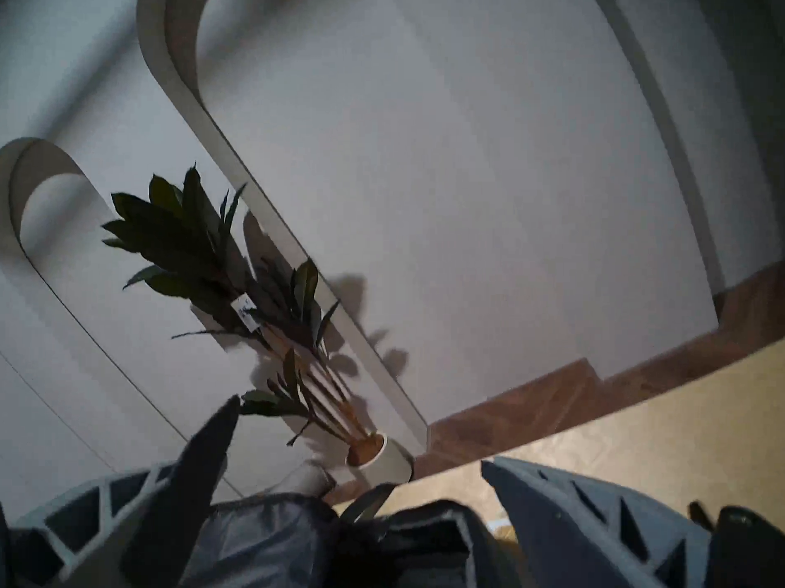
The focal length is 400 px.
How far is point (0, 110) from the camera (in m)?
1.354
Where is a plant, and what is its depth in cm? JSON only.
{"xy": [177, 231], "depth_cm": 122.7}
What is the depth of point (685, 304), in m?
1.317
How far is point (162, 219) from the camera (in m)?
1.184
